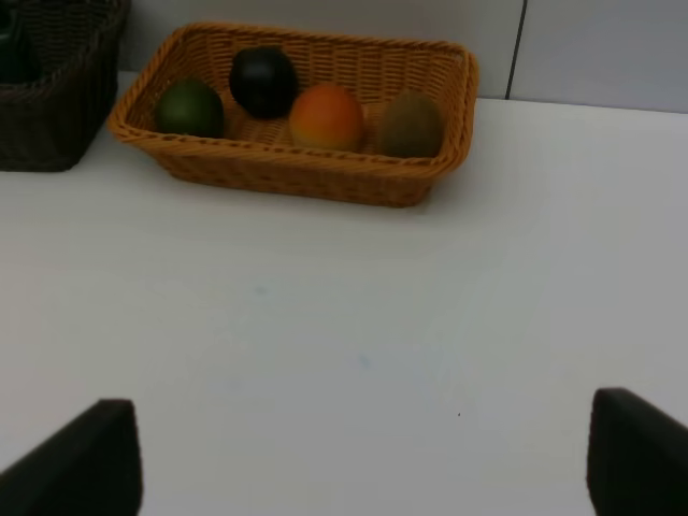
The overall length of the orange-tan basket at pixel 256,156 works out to 0.30 m.
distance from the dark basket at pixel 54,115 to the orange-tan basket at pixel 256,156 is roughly 0.18 m
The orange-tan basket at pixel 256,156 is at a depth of 0.51 m.
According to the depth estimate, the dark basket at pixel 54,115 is 0.54 m from the camera.
